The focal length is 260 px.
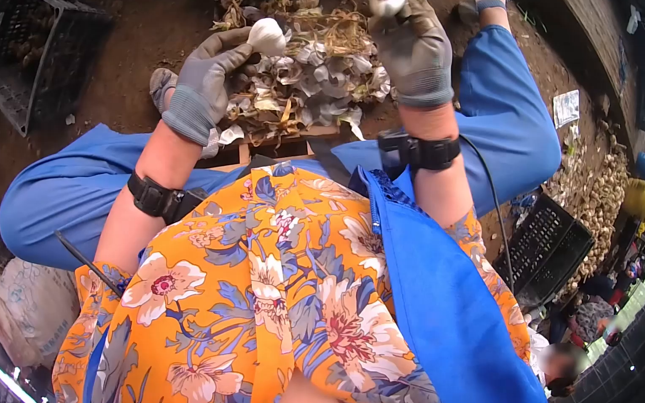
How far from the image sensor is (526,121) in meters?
0.301

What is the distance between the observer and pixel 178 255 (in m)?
0.139

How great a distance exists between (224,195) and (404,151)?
0.654 ft

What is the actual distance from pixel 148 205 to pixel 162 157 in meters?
0.055

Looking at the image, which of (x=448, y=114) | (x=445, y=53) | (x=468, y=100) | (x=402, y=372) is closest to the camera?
(x=402, y=372)

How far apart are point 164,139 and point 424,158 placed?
29.2cm

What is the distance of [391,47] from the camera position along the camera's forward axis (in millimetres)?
254

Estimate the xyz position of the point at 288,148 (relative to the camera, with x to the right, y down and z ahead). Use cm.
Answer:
(-7.7, -11.8, 56.5)

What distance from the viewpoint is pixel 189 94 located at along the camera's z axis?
0.752 feet

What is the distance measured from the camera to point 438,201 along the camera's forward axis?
11.41 inches

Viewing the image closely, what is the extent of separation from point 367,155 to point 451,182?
130 mm

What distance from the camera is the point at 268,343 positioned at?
0.410 ft

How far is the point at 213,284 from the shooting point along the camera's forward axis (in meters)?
0.144

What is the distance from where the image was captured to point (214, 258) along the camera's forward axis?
0.149 m

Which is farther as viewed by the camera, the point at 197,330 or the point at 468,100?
the point at 468,100

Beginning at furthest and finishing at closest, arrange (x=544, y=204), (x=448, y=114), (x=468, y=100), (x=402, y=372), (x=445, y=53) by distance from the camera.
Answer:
(x=544, y=204) > (x=468, y=100) > (x=448, y=114) > (x=445, y=53) > (x=402, y=372)

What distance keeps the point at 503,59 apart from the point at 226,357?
0.600 m

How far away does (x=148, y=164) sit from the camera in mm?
232

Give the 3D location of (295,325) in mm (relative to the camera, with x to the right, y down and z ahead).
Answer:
(-15, 70, 134)

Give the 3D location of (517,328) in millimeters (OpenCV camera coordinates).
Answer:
(170, 114, 159)

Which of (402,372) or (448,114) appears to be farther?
(448,114)

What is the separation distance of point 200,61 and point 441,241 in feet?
0.943
